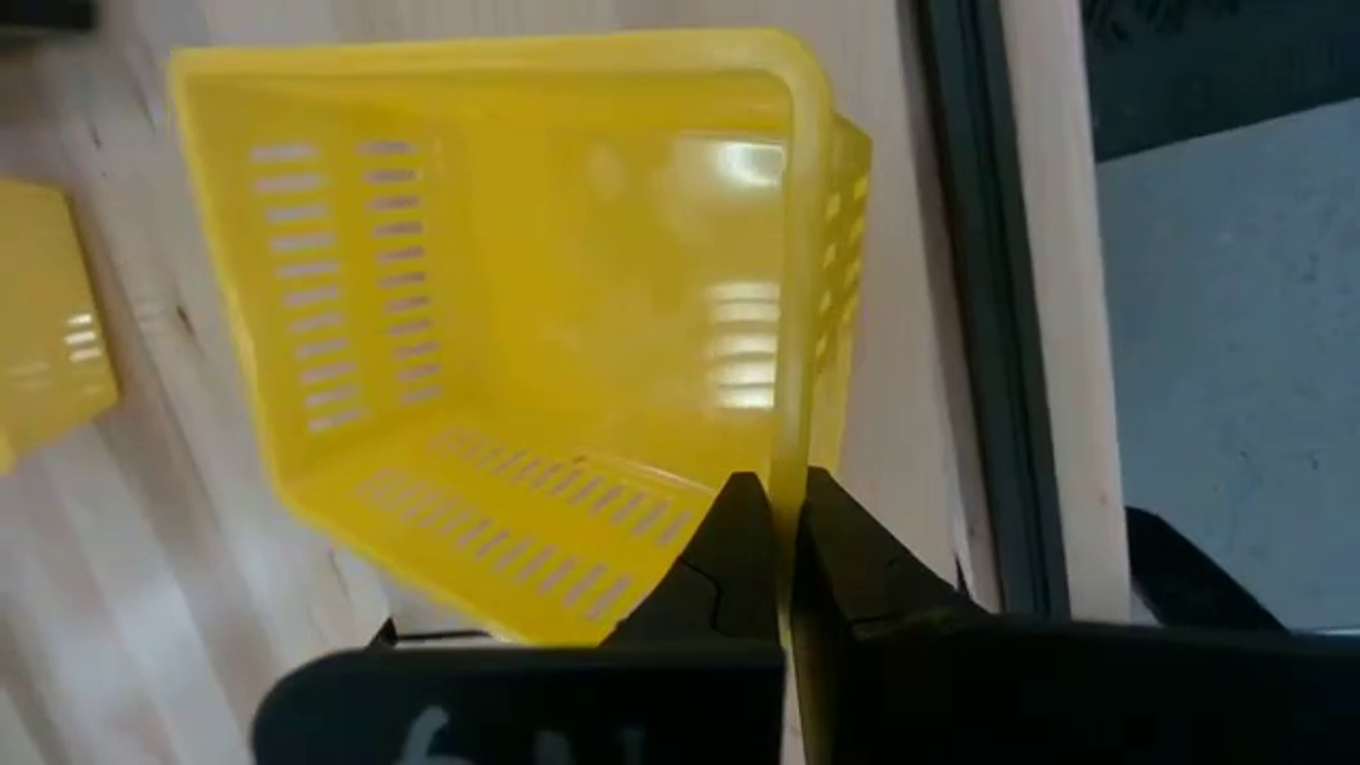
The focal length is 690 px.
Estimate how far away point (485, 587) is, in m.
0.155
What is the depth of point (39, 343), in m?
0.260
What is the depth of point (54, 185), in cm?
27.5
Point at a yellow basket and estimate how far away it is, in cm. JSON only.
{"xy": [58, 375], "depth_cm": 26.8}
